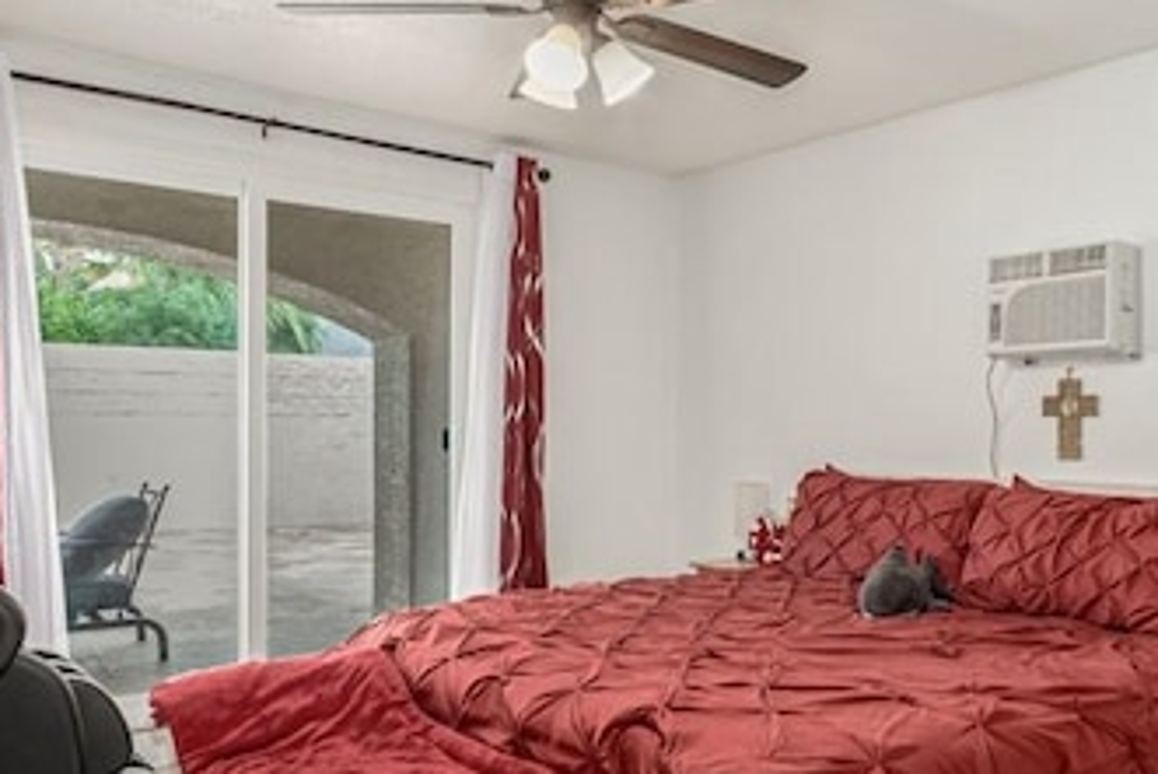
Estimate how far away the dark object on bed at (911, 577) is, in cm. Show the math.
Endpoints: (855, 596), (953, 596)
Real span: about 29.5 cm
Apparent span = 953 - 855 = 98 px
Focal length: about 1100 px
Distance from the camera = focal length * real span / apparent span = 1100 * 29.5 / 98 = 331.1 cm
